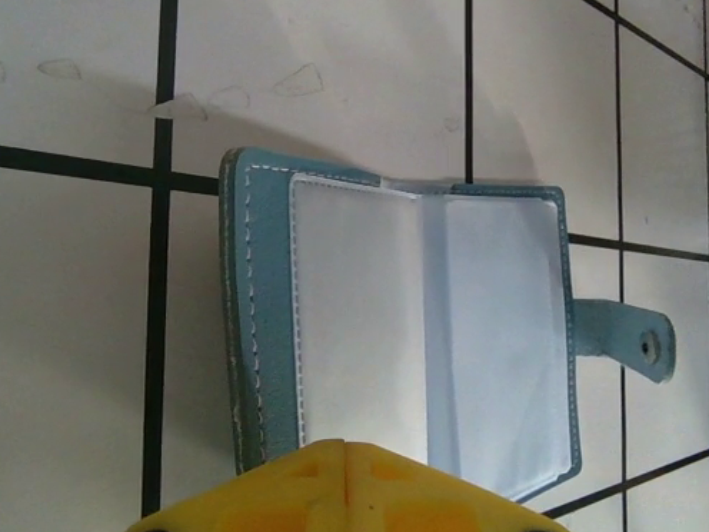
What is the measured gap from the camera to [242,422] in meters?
0.09

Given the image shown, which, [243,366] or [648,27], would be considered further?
[648,27]

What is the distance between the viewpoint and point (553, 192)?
0.20m

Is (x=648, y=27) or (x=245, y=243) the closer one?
(x=245, y=243)

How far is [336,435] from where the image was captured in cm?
11.4

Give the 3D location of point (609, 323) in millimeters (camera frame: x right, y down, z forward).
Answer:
(85, 19, 190)

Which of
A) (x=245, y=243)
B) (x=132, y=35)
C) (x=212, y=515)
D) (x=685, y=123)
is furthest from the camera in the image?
(x=685, y=123)

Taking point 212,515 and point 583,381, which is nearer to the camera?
point 212,515

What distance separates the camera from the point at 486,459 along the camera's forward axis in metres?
0.17

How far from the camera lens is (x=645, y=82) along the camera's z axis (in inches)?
10.40

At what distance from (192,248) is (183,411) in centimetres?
3.5

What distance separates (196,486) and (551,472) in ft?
0.40

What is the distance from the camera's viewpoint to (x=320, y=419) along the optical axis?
0.11 m

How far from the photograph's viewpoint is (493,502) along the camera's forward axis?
0.07m

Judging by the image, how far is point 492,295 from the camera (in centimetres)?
16.9

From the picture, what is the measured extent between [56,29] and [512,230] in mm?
133

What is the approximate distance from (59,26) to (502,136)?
13.8 centimetres

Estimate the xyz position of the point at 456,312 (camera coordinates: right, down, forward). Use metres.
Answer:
(0.028, 0.013, 0.158)

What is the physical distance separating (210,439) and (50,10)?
0.09 m

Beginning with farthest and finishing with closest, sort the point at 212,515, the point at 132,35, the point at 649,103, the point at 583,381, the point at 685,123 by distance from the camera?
1. the point at 685,123
2. the point at 649,103
3. the point at 583,381
4. the point at 132,35
5. the point at 212,515

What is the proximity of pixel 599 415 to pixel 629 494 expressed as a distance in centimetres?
4.3

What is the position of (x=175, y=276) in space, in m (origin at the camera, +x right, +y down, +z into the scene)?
(-0.038, 0.002, 0.118)

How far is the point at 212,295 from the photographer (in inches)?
4.85
